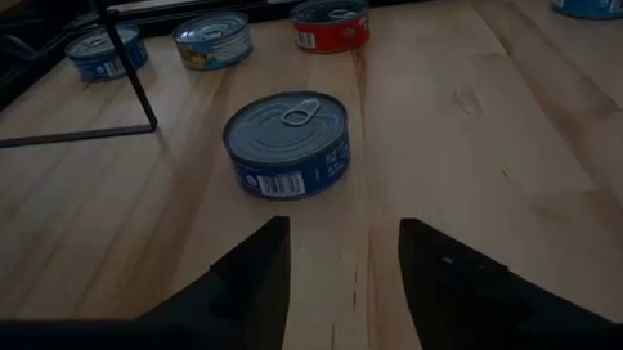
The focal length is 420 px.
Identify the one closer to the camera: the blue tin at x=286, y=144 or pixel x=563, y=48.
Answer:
blue tin at x=286, y=144
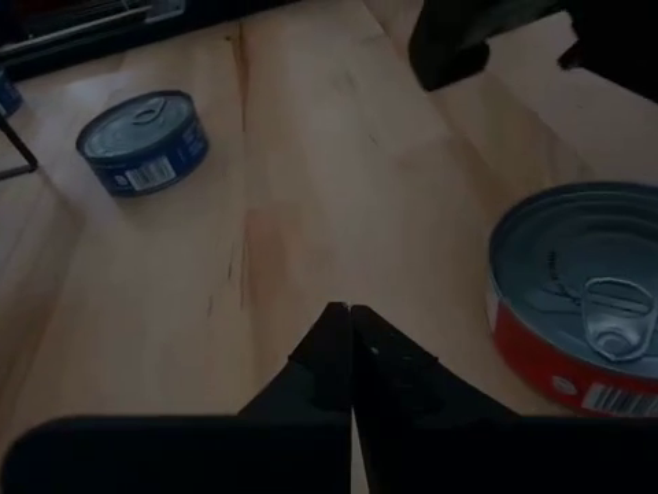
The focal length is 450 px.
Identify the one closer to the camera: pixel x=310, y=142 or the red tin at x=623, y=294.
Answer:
red tin at x=623, y=294
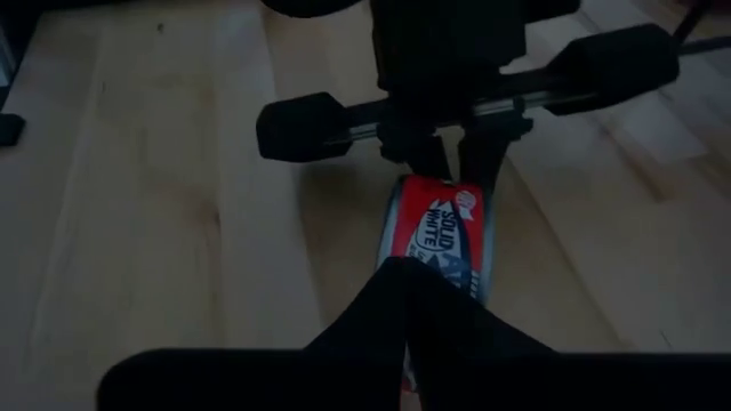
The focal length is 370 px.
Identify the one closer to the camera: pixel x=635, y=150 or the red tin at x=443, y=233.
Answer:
red tin at x=443, y=233
